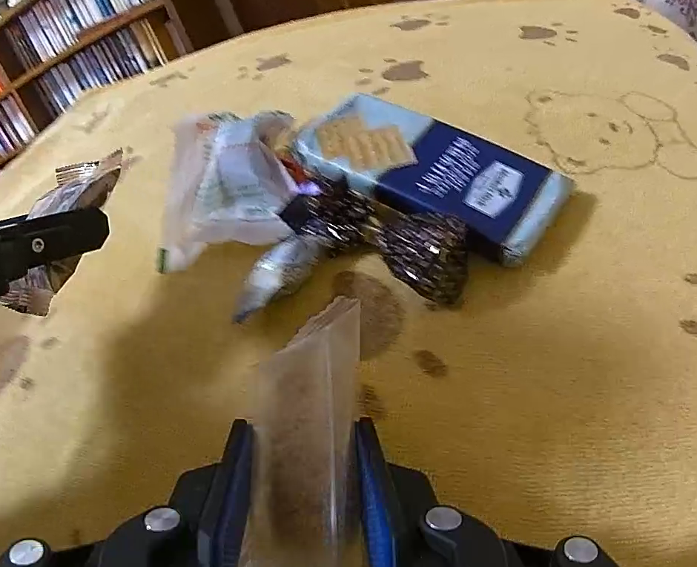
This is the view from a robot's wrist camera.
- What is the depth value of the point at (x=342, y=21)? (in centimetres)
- 47.7cm
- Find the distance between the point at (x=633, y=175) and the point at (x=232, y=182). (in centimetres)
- 20.6cm
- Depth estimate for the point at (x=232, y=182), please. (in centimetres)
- 23.2cm
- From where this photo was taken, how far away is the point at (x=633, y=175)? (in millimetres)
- 189mm
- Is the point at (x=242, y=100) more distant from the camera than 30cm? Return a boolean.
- true
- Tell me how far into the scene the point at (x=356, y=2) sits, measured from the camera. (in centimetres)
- 120.8cm
